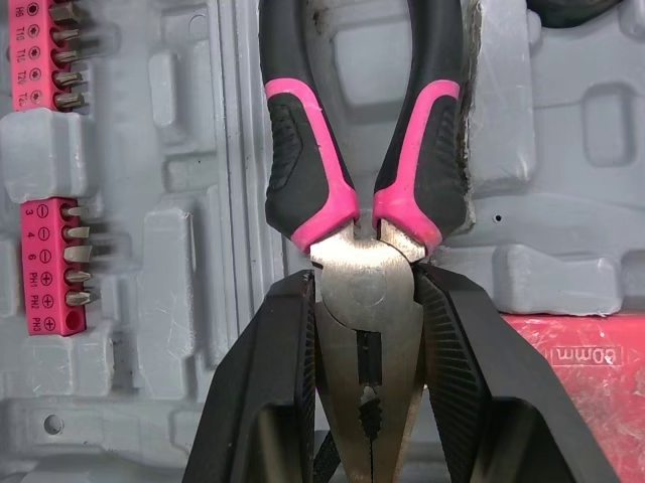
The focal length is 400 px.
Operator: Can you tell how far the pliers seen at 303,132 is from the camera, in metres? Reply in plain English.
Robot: The camera sees the pliers seen at 303,132 at a depth of 0.094 meters.
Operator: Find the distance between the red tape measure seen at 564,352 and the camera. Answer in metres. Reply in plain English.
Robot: In this image, the depth of the red tape measure seen at 564,352 is roughly 0.108 meters.
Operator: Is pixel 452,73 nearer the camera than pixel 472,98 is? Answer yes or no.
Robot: Yes.
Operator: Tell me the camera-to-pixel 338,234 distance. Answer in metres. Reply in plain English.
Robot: Measured from the camera, pixel 338,234 is 0.090 meters away.
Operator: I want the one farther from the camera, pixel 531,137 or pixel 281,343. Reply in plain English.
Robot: Of pixel 531,137 and pixel 281,343, the one farther from the camera is pixel 531,137.
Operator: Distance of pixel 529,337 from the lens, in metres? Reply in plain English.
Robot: The range from the camera to pixel 529,337 is 0.110 meters.
